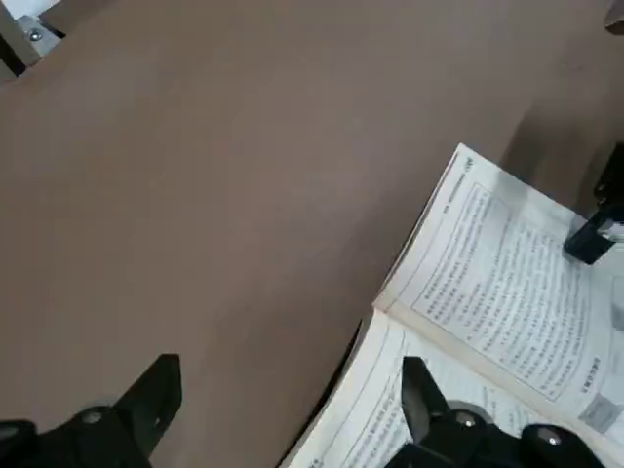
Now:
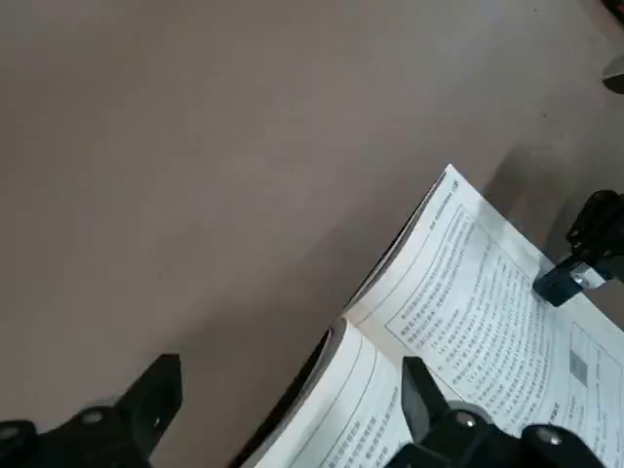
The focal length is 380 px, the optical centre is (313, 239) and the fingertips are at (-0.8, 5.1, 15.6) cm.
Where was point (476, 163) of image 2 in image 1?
[491, 133]
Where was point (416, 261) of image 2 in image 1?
[432, 246]
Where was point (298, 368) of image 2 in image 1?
[338, 357]
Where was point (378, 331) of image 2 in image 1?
[405, 312]
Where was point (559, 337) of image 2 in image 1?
[597, 294]
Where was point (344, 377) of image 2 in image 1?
[371, 366]
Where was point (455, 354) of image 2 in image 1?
[482, 324]
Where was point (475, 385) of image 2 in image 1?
[505, 350]
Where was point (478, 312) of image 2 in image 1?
[501, 282]
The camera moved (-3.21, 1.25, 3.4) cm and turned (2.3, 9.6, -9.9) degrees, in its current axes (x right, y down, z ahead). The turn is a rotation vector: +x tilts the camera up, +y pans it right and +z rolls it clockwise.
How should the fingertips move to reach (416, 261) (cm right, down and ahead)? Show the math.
Match in image 1: (432, 246)
Lens distortion: small
Corrected for the turn = (432, 246) rotated by (-2.3, -9.6, 9.9) degrees = (361, 275)
Parallax in x = 361 - 416 = -55 px
Pixels from centre = 361 - 313 = 48 px
Depth = (focal length * move right - pixels from centre * move ahead) / parallax = (380 * (-3.21) - 48 * 3.4) / (-55) = (-1219.8 - 163.2) / (-55) = -1383 / (-55) = 25.1 cm
Right of the camera = (x - centre x) * depth / focal length = (416 - 313) * 25.1 / 380 = 6.8 cm
Down from the camera = (y - centre y) * depth / focal length = (261 - 239) * 25.1 / 380 = 1.5 cm
From the fingertips = (right, down, depth) - fingertips = (6.8, 1.5, 25.1) - (-0.8, 5.1, 15.6) = (7.6, -3.6, 9.5) cm
Between the fingers? no
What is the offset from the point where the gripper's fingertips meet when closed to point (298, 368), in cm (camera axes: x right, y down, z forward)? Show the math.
Match in image 1: (338, 357)
Lens distortion: small
Corrected for the turn = (338, 357) rotated by (-2.3, -9.6, 9.9) degrees = (252, 372)
Parallax in x = 252 - 298 = -46 px
Pixels from centre = 252 - 313 = -61 px
Depth = (focal length * move right - pixels from centre * move ahead) / parallax = (380 * (-3.21) - (-61) * 3.4) / (-46) = (-1219.8 - (-207.4)) / (-46) = -1012.4 / (-46) = 22.0 cm
Right of the camera = (x - centre x) * depth / focal length = (298 - 313) * 22.0 / 380 = -0.9 cm
Down from the camera = (y - centre y) * depth / focal length = (368 - 239) * 22.0 / 380 = 7.5 cm
From the fingertips = (right, down, depth) - fingertips = (-0.9, 7.5, 22.0) - (-0.8, 5.1, 15.6) = (-0.1, 2.4, 6.4) cm
Between the fingers? no
